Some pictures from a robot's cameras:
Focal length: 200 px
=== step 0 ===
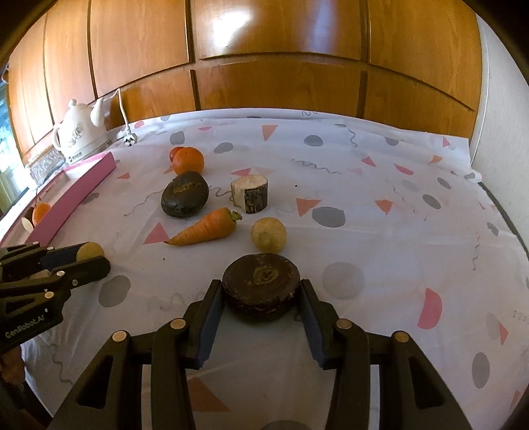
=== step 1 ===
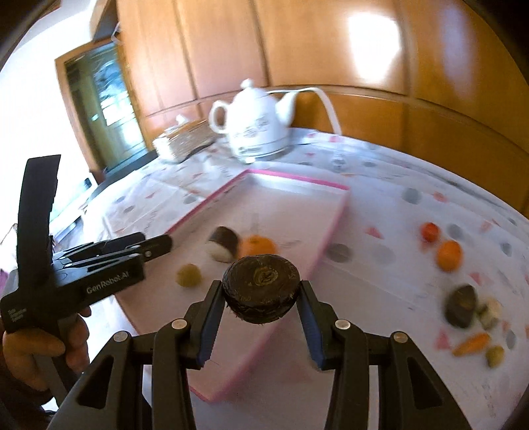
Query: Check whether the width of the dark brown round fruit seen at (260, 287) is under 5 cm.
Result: Yes
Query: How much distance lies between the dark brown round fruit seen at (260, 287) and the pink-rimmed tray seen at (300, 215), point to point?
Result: Roughly 19.1 cm
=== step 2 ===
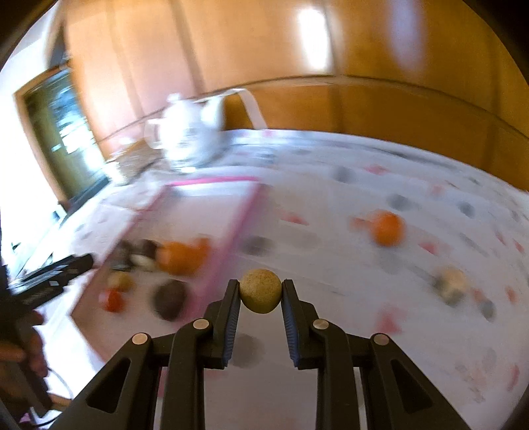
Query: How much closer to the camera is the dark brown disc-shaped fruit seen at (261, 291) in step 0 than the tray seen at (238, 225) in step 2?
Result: 12.5 cm
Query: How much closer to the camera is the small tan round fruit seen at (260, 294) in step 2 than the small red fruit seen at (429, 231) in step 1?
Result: 9.9 cm
